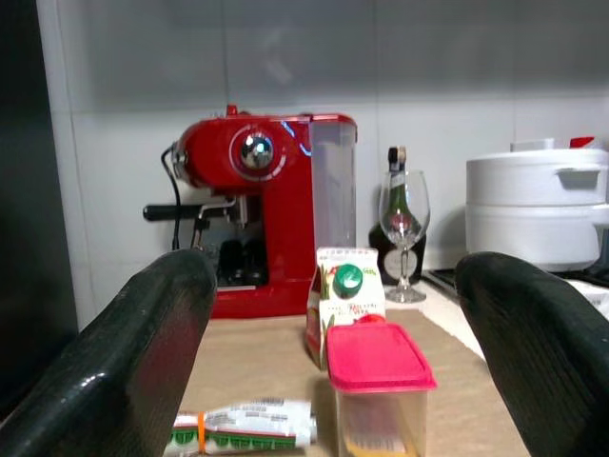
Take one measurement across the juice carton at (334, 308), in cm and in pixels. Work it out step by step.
Real size ≈ 8.3 cm
Endpoints: (307, 307), (385, 312)
Size in pixels = √((385 − 307)² + (312 − 307)²) = 78 px
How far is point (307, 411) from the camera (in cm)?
25.6
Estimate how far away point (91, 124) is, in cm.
67.8
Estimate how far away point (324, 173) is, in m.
0.532
